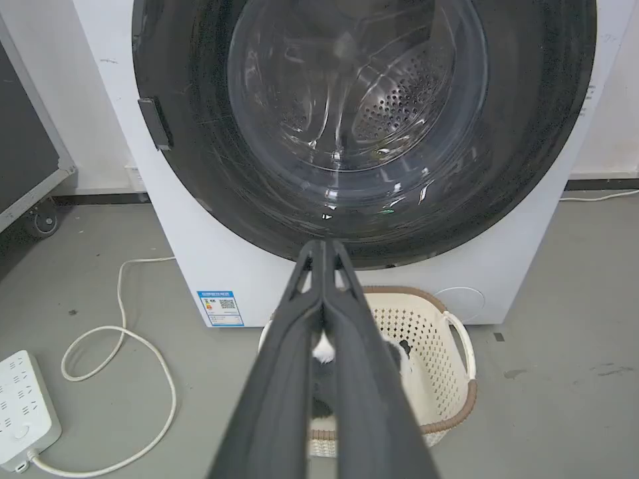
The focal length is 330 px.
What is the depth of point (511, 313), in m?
0.70
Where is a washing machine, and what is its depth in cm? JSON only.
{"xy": [365, 122], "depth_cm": 44.2}
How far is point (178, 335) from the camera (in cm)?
70.3
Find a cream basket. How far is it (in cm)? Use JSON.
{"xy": [413, 317], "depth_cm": 58.3}
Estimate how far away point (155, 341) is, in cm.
69.3
